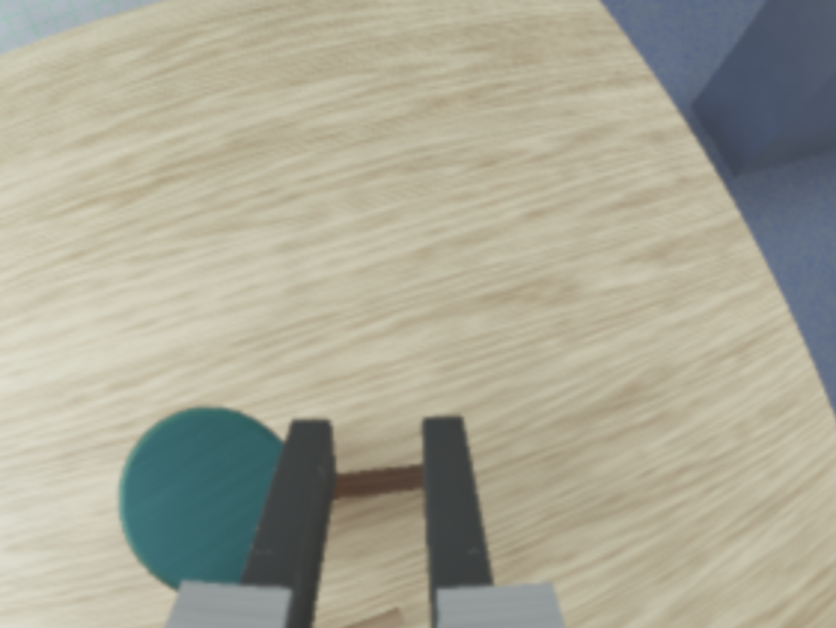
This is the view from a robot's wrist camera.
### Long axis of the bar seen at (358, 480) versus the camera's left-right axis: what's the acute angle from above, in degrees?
About 8 deg

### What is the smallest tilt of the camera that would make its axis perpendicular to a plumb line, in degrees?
About 69 deg

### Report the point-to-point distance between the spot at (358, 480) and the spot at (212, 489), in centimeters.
About 11 cm

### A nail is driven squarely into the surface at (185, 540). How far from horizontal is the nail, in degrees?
About 90 deg

